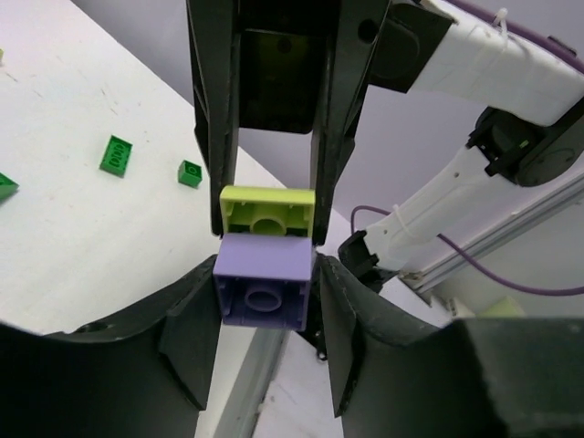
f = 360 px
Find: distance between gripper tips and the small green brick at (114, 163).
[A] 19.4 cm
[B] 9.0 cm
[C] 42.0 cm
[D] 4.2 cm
[C]
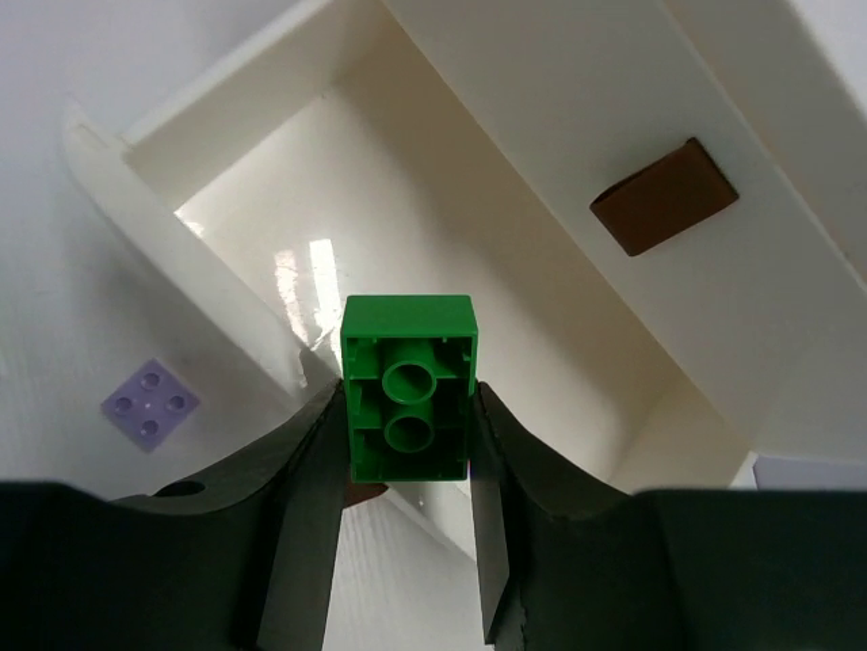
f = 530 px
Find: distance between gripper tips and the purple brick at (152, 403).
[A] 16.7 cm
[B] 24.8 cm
[A]
